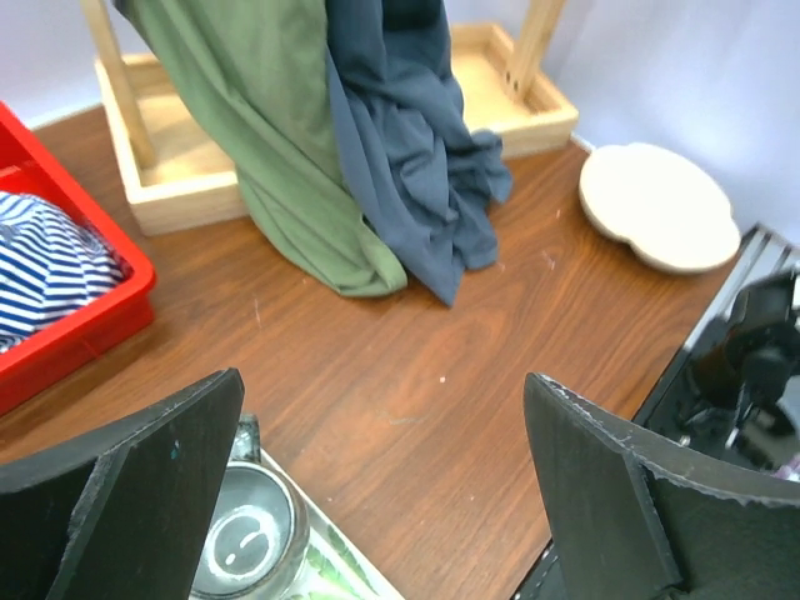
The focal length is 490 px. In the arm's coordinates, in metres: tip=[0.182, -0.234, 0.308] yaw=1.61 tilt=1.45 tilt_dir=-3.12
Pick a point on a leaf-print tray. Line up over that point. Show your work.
Leaf-print tray: at (334, 574)
Going straight down, the gripper lands at: (341, 539)
Gap right in the picture ≈ -0.003 m
Gap up in the picture ≈ -0.022 m
Picture right, in the arm's axes = (cos(yaw), sin(yaw)) = (cos(1.61), sin(1.61)) = (-0.039, 0.999)
Picture up, in the arm's axes = (-sin(yaw), cos(yaw)) = (-0.999, -0.039)
Move = gap right × picture right + gap up × picture up = -0.003 × (-0.039, 0.999) + (-0.022) × (-0.999, -0.039) = (0.022, -0.002) m
Target = tip + move = (0.182, -0.234) + (0.022, -0.002) = (0.204, -0.236) m
Length of the move = √(0.022² + (-0.002)²) = 0.022 m
Already lined up (within 0.02 m)? 0.022 ≥ 0.02, so no
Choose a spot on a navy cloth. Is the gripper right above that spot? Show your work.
Navy cloth: at (423, 178)
Going straight down, the gripper lands at: (341, 539)
Gap right in the picture ≈ 0.052 m
Gap up in the picture ≈ 0.309 m
Picture right, in the arm's axes = (cos(yaw), sin(yaw)) = (cos(1.61), sin(1.61)) = (-0.039, 0.999)
Picture up, in the arm's axes = (-sin(yaw), cos(yaw)) = (-0.999, -0.039)
Move = gap right × picture right + gap up × picture up = 0.052 × (-0.039, 0.999) + 0.309 × (-0.999, -0.039) = (-0.311, 0.040) m
Target = tip + move = (0.182, -0.234) + (-0.311, 0.040) = (-0.129, -0.194) m
Length of the move = √((-0.311)² + 0.040²) = 0.314 m
Lined up (within 0.02 m)? 0.314 ≥ 0.02, so no
